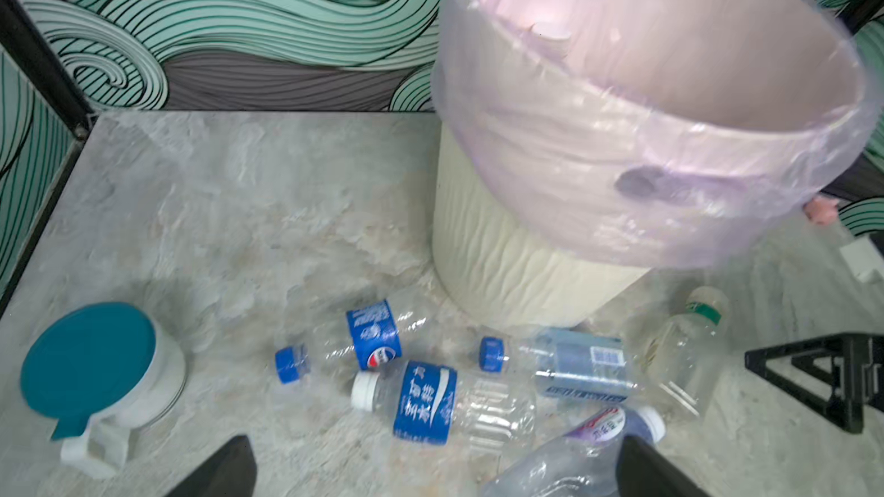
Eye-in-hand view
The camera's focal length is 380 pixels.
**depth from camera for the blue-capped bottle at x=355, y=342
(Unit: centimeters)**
34.6 cm.

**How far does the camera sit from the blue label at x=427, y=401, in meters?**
0.320 m.

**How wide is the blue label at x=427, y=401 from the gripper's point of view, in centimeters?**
4.5 cm.

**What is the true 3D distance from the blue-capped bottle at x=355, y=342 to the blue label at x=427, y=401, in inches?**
3.2 in.

